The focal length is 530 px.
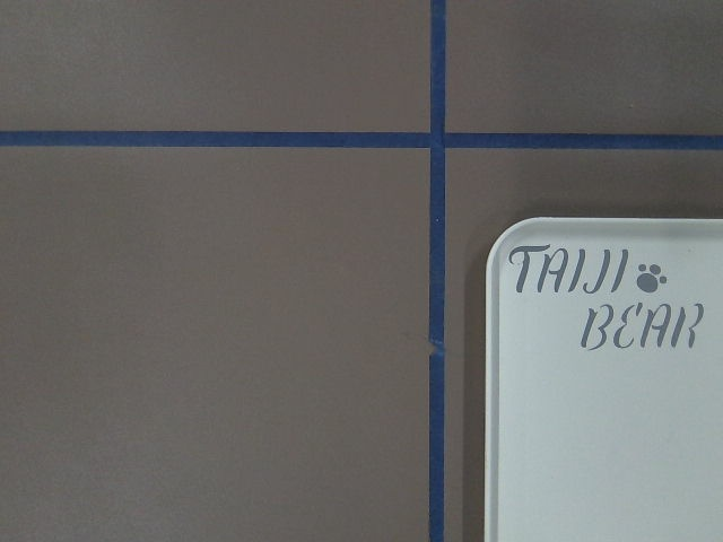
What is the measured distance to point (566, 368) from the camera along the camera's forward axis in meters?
0.344

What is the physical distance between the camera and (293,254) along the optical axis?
1.130 feet

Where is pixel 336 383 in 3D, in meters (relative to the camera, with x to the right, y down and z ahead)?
(-0.017, 0.072, 0.346)

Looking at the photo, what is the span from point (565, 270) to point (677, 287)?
0.075 metres

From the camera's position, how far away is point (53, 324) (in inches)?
13.54

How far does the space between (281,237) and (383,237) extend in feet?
0.218

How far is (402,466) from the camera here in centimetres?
34.7

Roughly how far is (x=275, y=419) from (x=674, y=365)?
266mm

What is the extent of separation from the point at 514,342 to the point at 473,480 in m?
0.095

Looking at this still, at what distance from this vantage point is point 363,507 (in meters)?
0.347

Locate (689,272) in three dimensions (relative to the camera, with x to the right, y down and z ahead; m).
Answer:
(0.215, -0.001, 0.344)

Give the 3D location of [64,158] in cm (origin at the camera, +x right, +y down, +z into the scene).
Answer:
(-19.4, -7.5, 34.2)

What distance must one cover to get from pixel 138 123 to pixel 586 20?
301mm

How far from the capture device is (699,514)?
345 mm

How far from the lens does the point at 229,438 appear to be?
0.346 metres

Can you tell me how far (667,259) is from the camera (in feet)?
1.128

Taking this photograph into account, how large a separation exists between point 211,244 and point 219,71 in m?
0.113

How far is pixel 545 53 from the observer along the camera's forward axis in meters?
0.343
